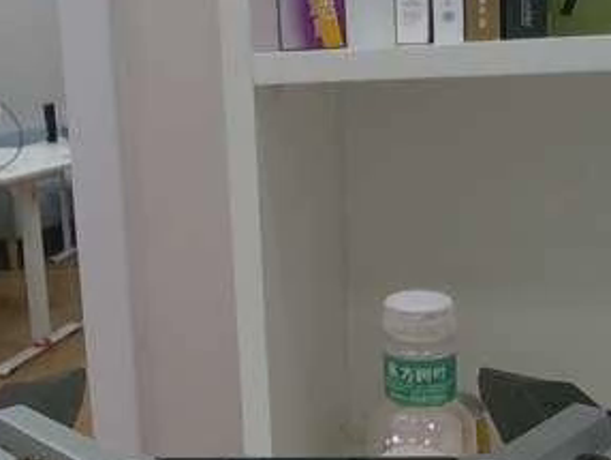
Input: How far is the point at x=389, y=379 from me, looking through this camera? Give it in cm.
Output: About 48.5 centimetres
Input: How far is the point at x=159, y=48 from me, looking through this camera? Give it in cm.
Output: About 74.5 centimetres
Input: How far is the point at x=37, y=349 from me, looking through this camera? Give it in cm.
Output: About 315.0 centimetres
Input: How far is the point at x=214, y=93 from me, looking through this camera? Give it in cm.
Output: About 74.2 centimetres
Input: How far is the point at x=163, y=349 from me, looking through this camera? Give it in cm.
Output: About 80.8 centimetres
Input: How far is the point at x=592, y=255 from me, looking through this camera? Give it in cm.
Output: About 68.5 centimetres
